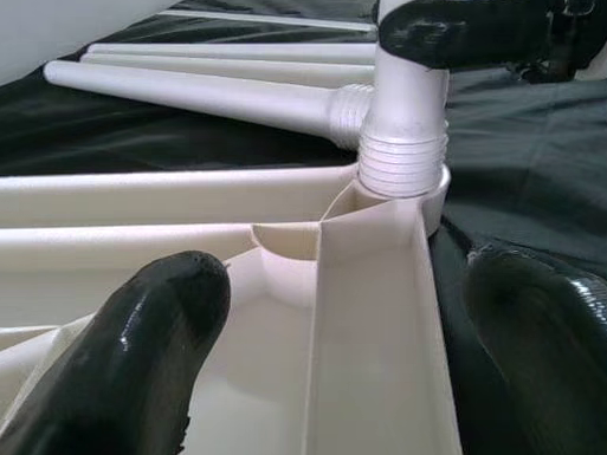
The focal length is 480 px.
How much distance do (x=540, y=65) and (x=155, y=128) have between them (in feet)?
1.005

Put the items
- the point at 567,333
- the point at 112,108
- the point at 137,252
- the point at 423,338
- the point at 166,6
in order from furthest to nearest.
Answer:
1. the point at 166,6
2. the point at 112,108
3. the point at 137,252
4. the point at 423,338
5. the point at 567,333

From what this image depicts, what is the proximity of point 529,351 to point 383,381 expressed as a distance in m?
0.126

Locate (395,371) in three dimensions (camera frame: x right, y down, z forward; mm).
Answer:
(38, 59, 198)

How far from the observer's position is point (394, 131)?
25.6 centimetres

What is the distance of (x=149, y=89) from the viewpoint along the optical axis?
43.2cm

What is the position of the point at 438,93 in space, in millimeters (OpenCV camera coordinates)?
(69, -68, 249)

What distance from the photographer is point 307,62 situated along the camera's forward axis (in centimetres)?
43.1

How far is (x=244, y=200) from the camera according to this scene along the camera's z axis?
287 mm

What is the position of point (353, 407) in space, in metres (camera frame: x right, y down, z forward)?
(0.020, 0.070, 0.187)

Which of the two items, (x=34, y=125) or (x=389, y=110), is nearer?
(x=389, y=110)

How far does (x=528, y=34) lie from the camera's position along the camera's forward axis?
219 millimetres

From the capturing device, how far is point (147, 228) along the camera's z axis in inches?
10.20

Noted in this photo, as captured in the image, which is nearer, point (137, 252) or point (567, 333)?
point (567, 333)

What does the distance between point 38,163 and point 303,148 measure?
0.743 feet

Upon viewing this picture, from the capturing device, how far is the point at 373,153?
0.874 feet

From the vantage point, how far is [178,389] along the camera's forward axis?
0.075m

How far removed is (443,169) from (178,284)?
0.759 feet

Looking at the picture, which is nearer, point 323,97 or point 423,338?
point 423,338

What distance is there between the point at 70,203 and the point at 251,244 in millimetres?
128

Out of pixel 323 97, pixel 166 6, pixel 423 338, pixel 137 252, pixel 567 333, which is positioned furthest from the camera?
pixel 166 6

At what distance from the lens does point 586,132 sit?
0.380 metres
